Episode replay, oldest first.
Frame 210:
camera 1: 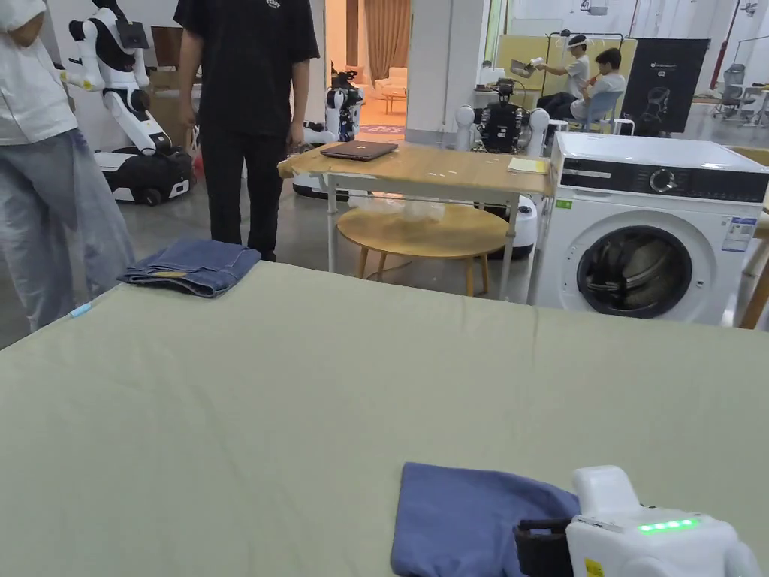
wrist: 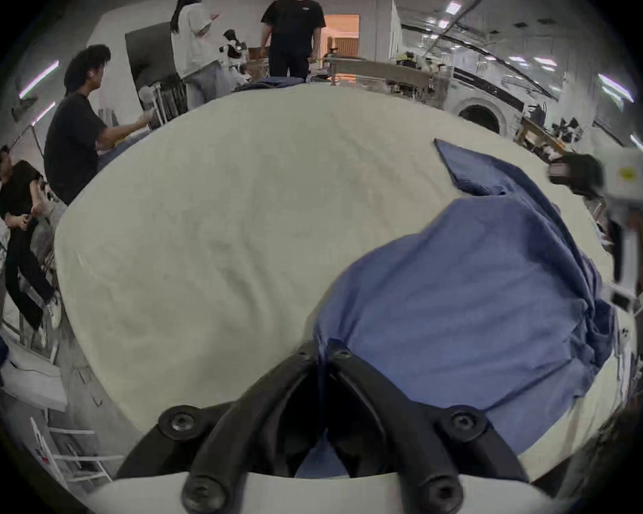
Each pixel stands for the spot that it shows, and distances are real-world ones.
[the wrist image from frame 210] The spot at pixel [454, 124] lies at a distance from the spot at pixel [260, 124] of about 60.5 cm.
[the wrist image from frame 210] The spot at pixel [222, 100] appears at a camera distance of 51.7 cm.
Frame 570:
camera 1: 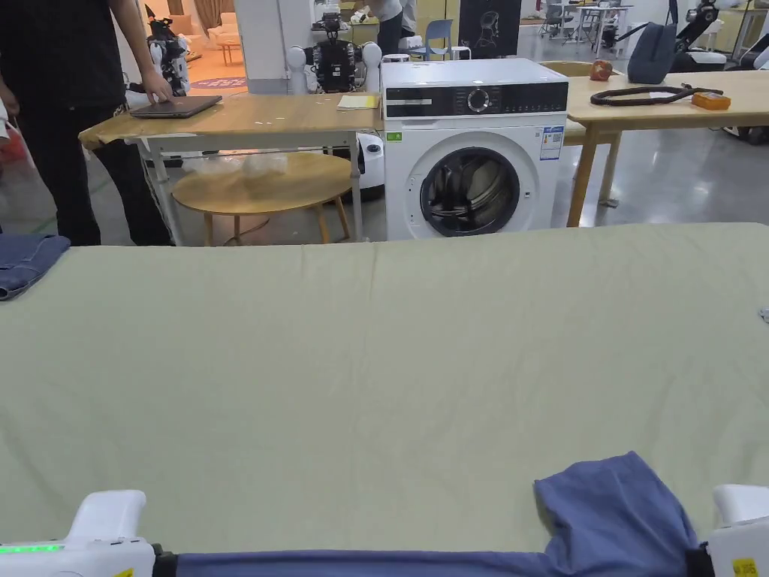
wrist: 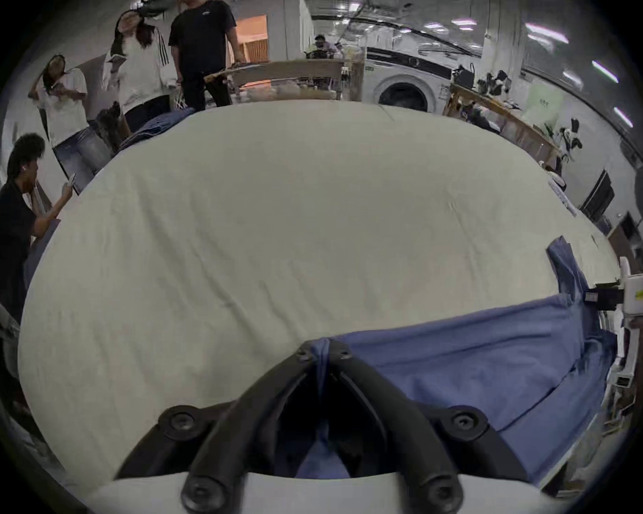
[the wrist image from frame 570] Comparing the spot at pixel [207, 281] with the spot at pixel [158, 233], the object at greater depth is the spot at pixel [158, 233].
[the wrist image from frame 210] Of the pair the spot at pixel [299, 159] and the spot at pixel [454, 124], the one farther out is the spot at pixel [454, 124].
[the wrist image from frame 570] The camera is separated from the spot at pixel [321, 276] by 17.4 cm.
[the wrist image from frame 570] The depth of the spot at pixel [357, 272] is 17.9 cm.
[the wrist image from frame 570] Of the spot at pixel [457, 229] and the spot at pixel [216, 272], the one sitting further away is the spot at pixel [457, 229].
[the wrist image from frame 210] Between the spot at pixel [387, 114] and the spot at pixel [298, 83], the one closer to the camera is the spot at pixel [387, 114].
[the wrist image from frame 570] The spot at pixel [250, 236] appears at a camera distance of 19.4 cm.
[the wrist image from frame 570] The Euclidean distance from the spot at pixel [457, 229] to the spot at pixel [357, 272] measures 15.7 cm.
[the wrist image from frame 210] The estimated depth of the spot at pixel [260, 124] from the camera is 32.0 cm.
